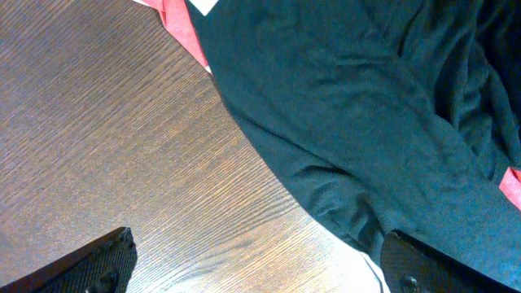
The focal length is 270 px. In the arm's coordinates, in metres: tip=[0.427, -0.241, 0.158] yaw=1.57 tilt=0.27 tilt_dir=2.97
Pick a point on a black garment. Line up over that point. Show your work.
Black garment: pixel (359, 80)
Going straight down, the gripper lands at: (250, 154)
Offset right in the picture ≈ 0.099 m
Offset up in the picture ≈ 0.070 m
Picture right, in the arm's axes = (cos(yaw), sin(yaw)) = (cos(1.57), sin(1.57)) = (0.001, 1.000)
Picture up, in the arm's axes = (-sin(yaw), cos(yaw)) = (-1.000, 0.001)
Move = offset right * picture right + offset up * picture up = 0.099 * (0.001, 1.000) + 0.070 * (-1.000, 0.001) = (-0.070, 0.099) m
New position = tip + move = (0.427, -0.241) + (-0.070, 0.099) = (0.357, -0.142) m
Length of the move = sqrt((-0.070)^2 + 0.099^2) = 0.121 m
Lined up before moving (within 0.02 m)? 0.121 >= 0.02, so no
